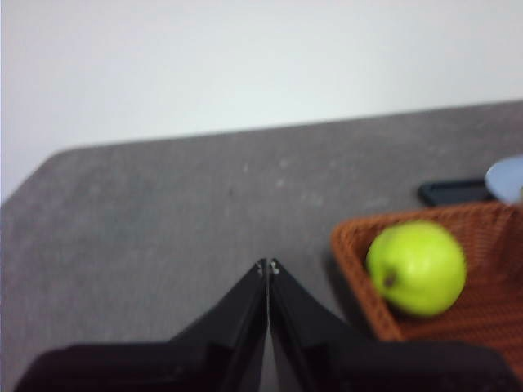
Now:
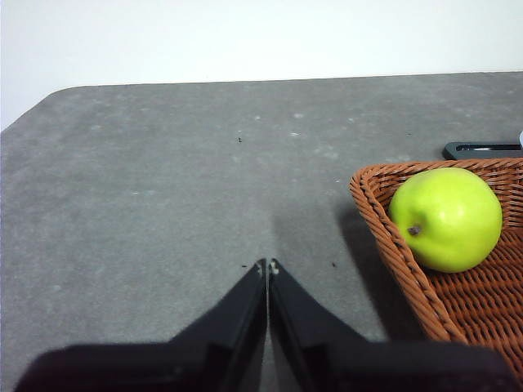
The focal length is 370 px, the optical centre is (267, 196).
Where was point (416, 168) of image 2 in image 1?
[389, 221]
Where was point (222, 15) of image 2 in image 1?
[208, 74]
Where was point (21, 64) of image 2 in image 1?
[21, 130]
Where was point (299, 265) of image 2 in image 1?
hidden
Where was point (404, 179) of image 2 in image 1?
[378, 232]
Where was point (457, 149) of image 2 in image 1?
[430, 188]
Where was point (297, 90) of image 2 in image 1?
[281, 137]
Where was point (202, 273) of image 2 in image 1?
hidden
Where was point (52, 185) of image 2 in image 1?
[58, 251]
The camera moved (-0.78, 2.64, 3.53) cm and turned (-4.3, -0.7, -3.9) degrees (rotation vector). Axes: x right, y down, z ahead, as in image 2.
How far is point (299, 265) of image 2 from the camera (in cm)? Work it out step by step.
Match in image 1: hidden, so can't triangulate
Depth by eye ≈ 30.1 cm
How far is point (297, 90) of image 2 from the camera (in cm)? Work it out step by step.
Match in image 1: (281, 137)
Lens distortion: small
Without the rotation = (281, 137) rotated by (4.3, 0.7, 3.9) degrees = (291, 109)
Disparity in y = 109 - 90 = 19 px
Pixels from centre = 109 - 196 = -87 px
Depth = (focal length × move down - pixels from centre × move ahead) / disparity = (370 × 2.64 - (-87) × 3.53) / 19 = (976.8 - (-307.11)) / 19 = 1283.91 / 19 = 67.6 cm
